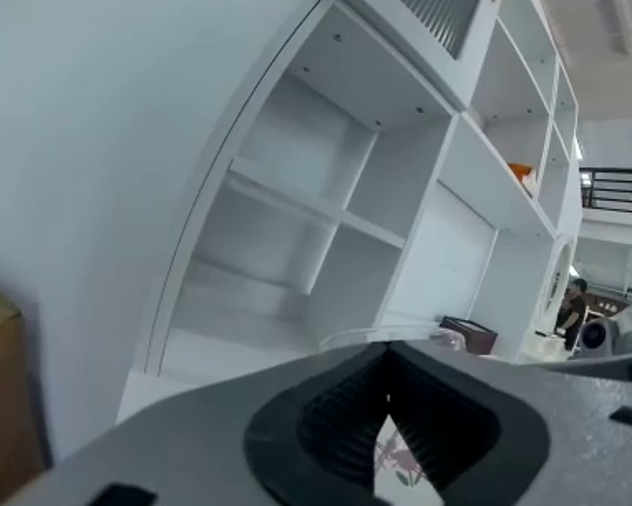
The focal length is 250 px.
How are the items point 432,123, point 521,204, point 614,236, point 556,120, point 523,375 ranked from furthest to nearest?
1. point 614,236
2. point 556,120
3. point 521,204
4. point 432,123
5. point 523,375

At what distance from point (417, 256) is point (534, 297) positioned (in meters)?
0.49

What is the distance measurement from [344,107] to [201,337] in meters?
0.51

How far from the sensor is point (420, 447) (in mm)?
87

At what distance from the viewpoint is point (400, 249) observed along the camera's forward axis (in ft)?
1.18

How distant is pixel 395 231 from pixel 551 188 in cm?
81.9

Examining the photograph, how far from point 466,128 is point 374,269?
31.3 cm

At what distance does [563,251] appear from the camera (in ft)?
4.33

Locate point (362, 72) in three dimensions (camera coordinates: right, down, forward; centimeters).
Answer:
(6.3, -29.6, 34.4)

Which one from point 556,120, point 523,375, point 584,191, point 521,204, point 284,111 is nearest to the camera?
point 523,375

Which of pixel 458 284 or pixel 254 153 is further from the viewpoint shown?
pixel 458 284

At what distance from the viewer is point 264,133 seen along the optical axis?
47.2cm

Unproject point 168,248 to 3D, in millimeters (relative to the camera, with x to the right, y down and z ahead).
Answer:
(-149, -2, 249)

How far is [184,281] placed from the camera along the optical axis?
1.567ft

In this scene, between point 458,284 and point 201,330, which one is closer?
point 201,330

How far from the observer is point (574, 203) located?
1.35 m

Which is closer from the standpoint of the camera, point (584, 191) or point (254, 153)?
point (254, 153)

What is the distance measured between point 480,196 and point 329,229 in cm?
47.3

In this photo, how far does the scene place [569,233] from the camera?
137.0 cm

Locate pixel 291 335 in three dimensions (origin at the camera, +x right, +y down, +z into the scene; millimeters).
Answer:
(-52, 164, 503)

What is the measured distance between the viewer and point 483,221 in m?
0.80

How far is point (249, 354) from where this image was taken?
39.9 centimetres

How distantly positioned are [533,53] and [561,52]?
549.5cm
